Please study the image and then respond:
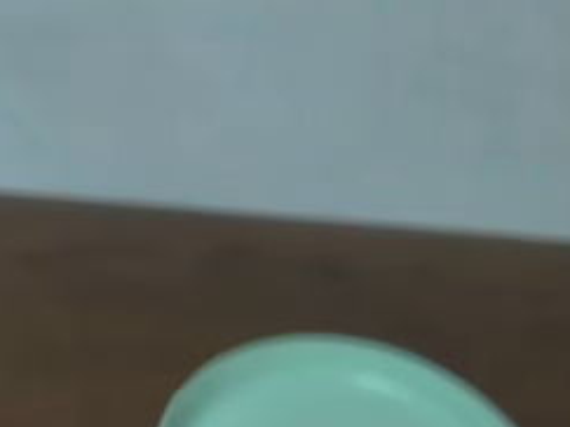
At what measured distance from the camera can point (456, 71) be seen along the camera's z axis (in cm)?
61.3

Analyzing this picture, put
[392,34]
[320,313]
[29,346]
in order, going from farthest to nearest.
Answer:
[392,34] → [320,313] → [29,346]

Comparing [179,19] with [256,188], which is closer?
[179,19]

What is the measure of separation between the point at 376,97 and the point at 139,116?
19.3cm

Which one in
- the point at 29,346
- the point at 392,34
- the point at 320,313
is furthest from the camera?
the point at 392,34

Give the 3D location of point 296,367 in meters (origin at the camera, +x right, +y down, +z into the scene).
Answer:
(0.005, 0.085, 0.439)

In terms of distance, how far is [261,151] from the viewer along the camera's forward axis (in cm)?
63.1

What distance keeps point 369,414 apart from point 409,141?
27.2 cm

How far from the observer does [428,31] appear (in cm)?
59.6

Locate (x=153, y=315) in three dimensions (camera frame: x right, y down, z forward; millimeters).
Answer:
(-88, 67, 512)

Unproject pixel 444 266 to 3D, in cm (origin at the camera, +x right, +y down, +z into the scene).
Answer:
(12.5, 4.0, 62.4)

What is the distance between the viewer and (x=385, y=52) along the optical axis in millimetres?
602

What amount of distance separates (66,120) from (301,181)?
0.202 m

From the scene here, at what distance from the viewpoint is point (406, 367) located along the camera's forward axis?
0.441 m

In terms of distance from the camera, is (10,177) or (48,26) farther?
(10,177)

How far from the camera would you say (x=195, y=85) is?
1.976ft

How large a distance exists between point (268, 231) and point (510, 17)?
25.6cm

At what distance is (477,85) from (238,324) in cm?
27.6

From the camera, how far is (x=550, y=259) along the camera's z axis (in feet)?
2.165

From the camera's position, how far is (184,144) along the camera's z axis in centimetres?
62.5

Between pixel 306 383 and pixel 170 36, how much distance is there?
29.2cm

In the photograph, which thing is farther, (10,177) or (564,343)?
(10,177)

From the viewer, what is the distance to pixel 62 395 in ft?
1.422
